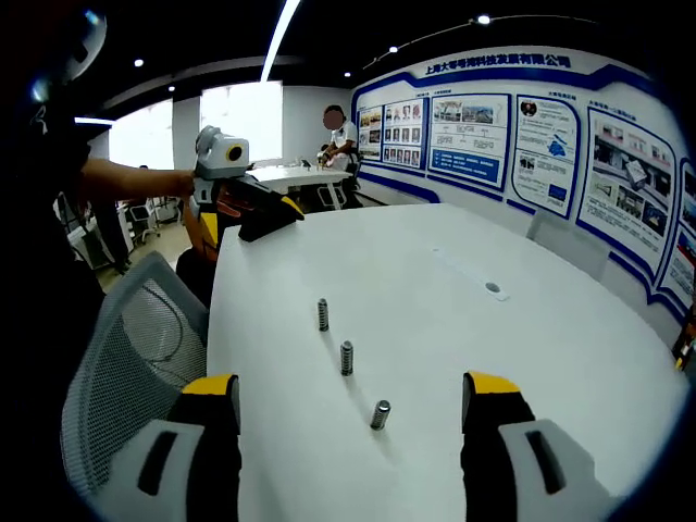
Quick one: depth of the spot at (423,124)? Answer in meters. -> 2.519 meters.
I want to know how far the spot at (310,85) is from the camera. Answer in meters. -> 3.498 meters.
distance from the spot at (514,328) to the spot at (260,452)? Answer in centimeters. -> 45.6 centimeters.
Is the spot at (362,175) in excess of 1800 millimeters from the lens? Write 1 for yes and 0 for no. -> 1
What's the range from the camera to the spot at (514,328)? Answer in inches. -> 13.8 inches.
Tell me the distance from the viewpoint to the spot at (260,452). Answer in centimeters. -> 17.6 centimeters.
